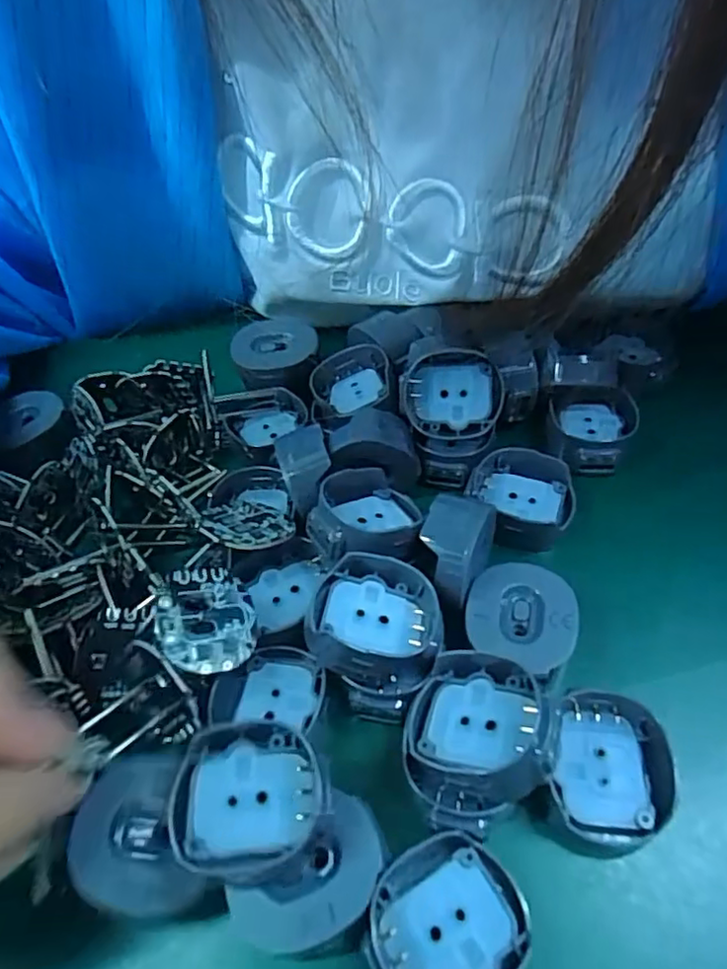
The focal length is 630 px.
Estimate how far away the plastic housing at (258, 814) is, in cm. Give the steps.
Edge pixels: (247, 722), (247, 887)
Physical size ≈ 3.1 cm
Size in the image = 887 − 722 = 165 px
Depth = focal length × physical size / size in the image = 630 × 3.1 / 165 = 11.8 cm
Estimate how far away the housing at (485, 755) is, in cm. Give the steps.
Edge pixels: (476, 652), (476, 837)
Physical size ≈ 3.7 cm
Size in the image = 837 − 652 = 185 px
Depth = focal length × physical size / size in the image = 630 × 3.7 / 185 = 12.6 cm
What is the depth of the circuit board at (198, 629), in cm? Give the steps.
Edge pixels: (205, 568), (205, 676)
Physical size ≈ 2.4 cm
Size in the image = 676 − 568 = 108 px
Depth = focal length × physical size / size in the image = 630 × 2.4 / 108 = 14.0 cm
